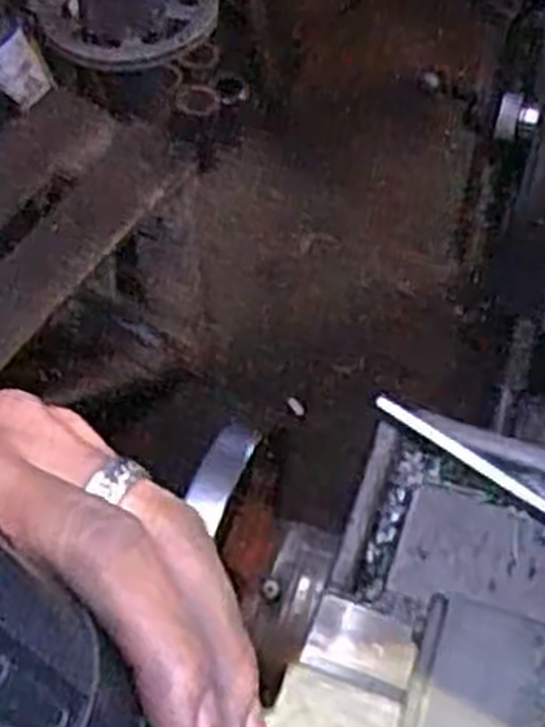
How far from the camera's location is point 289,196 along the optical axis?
1696 millimetres

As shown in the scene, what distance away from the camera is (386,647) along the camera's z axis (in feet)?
1.41

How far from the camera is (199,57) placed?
5.570ft

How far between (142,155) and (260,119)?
20.35 inches

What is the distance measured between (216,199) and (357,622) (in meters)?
1.35

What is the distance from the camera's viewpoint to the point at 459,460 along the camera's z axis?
47.4cm

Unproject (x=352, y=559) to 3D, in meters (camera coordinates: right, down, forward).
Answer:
(0.032, 0.078, 0.456)

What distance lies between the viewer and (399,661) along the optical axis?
0.43 metres

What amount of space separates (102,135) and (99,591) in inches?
43.63

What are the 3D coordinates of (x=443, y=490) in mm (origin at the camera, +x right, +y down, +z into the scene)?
(72, 52, 471)

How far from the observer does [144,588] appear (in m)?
0.22

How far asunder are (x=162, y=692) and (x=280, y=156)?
61.46 inches

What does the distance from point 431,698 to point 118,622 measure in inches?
7.40

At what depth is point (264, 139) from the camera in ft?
5.67

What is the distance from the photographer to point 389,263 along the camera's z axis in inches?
61.38

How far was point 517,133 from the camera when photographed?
0.87 metres

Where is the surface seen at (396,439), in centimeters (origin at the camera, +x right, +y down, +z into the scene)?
(5.3, 3.2, 48.2)
